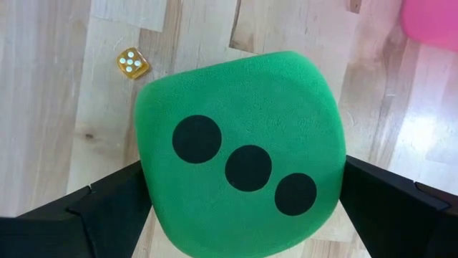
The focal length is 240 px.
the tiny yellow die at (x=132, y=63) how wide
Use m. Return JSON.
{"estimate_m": 0.015}
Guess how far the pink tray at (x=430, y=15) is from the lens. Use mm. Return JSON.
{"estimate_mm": 167}
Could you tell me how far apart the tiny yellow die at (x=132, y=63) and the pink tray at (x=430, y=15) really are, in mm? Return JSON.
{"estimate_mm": 209}
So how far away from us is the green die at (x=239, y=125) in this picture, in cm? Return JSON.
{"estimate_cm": 8.4}
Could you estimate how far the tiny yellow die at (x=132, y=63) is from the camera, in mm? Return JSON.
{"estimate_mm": 141}
